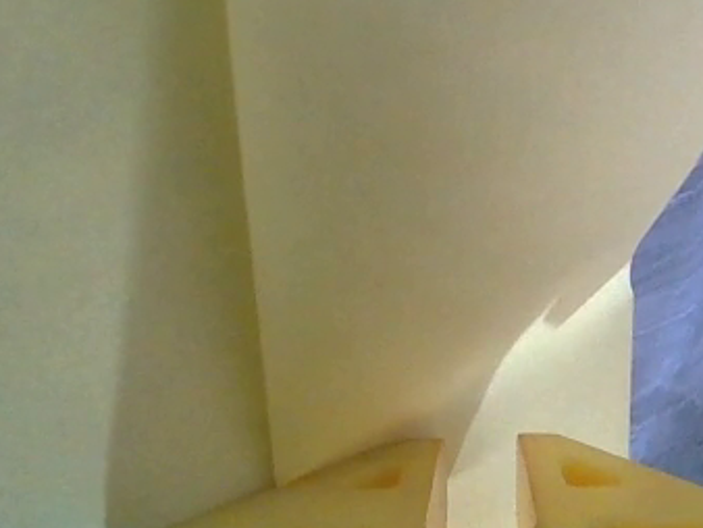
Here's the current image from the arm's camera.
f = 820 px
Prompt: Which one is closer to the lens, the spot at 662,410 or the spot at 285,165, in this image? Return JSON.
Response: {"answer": "spot at 285,165"}

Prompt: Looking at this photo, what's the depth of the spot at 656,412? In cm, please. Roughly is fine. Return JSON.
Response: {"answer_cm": 15}

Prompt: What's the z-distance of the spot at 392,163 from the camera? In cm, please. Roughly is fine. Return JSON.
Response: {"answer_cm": 7}

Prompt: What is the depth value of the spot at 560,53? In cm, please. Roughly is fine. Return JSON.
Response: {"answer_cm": 9}

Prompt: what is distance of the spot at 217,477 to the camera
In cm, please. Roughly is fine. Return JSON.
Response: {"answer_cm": 8}

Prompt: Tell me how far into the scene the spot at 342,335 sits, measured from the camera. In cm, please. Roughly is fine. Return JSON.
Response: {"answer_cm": 8}

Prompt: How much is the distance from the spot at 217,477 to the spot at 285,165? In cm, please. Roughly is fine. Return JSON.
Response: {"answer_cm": 3}

